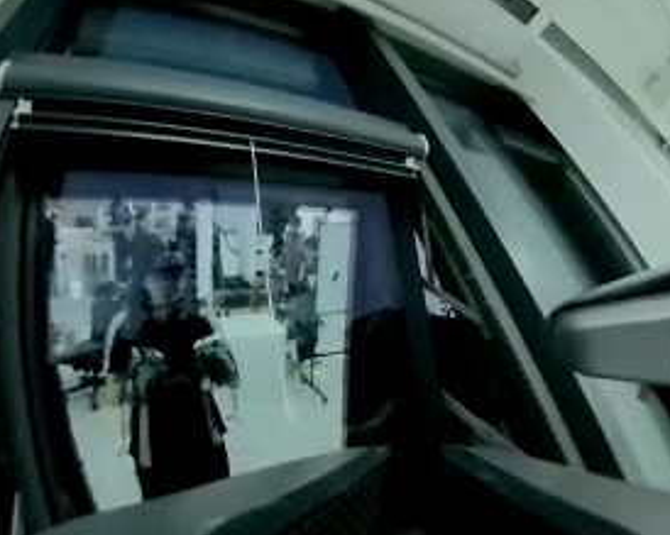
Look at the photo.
The image puts the surface at (575, 32) at a depth of 1.453 m.
In camera coordinates, the surface at (632, 223) has a depth of 1.009 m.
Measured from the camera, the surface at (426, 135) is 0.720 m away.
From the lens, the surface at (500, 25) is about 1.236 m away.
The surface at (316, 164) has a depth from the camera of 0.598 m.
The surface at (434, 277) is at a depth of 0.649 m.
The 3D distance between the surface at (316, 164) and the surface at (575, 32) comes to 1.847 m.
The distance from the camera to the surface at (656, 96) is 2.012 m.
